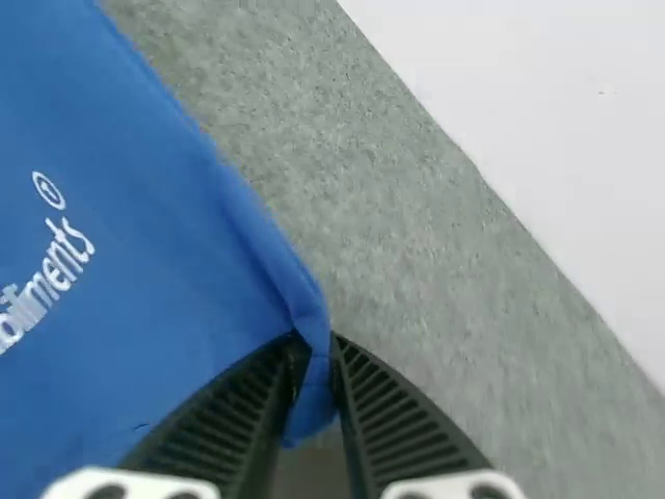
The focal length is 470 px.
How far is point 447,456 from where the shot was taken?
83 millimetres

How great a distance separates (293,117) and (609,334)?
39.8cm

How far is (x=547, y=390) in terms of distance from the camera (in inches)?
16.44

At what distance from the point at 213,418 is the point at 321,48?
35.1cm

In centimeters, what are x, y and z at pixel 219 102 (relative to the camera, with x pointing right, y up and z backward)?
(-8.3, 10.0, -31.8)

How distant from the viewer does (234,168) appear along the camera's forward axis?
1.022ft

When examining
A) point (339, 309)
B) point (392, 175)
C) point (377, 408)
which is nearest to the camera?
point (377, 408)

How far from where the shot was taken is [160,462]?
8.1cm

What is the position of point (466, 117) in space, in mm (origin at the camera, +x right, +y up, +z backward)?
(114, 122, -434)

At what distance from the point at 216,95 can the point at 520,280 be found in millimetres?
304

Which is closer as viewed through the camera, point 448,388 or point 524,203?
point 448,388

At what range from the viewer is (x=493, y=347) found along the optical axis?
39.1 cm

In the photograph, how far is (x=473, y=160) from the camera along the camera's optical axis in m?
0.452

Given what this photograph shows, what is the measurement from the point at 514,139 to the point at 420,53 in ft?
0.378

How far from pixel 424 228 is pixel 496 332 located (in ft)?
0.354

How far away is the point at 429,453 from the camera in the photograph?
84 millimetres

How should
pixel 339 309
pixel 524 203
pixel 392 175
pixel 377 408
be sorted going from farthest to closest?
pixel 524 203 > pixel 392 175 > pixel 339 309 > pixel 377 408

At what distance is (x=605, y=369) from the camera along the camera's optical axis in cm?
47.7

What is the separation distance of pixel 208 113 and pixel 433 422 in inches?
10.80

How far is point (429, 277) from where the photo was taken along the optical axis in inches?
14.77

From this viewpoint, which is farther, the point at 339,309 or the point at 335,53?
the point at 335,53

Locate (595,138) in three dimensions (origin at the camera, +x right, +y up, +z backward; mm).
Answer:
(212, 93, -393)
